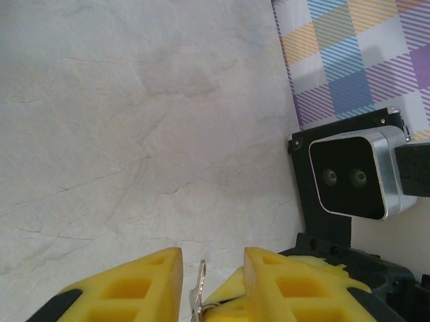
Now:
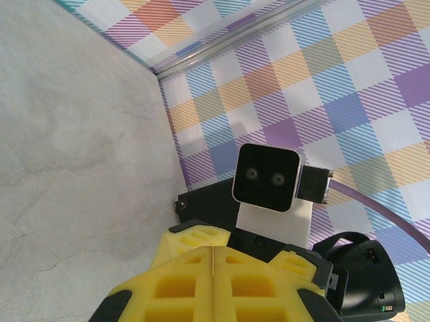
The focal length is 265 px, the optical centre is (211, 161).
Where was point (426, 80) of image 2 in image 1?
out of view
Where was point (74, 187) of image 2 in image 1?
[191, 114]
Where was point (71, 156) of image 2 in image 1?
[187, 81]
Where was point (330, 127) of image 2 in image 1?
out of view
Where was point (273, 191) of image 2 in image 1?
moved
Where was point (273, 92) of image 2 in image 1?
out of view
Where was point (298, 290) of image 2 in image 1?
on the gripper
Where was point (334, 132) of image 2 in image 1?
out of view
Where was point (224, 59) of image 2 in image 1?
out of view
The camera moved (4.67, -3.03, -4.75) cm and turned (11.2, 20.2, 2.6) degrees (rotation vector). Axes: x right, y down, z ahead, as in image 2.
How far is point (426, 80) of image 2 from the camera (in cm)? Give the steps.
Same point in image 1: out of view, so can't triangulate
Estimated depth ≈ 64.7 cm
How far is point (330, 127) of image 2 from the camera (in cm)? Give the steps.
Same point in image 1: out of view, so can't triangulate
Estimated depth ≈ 70.8 cm
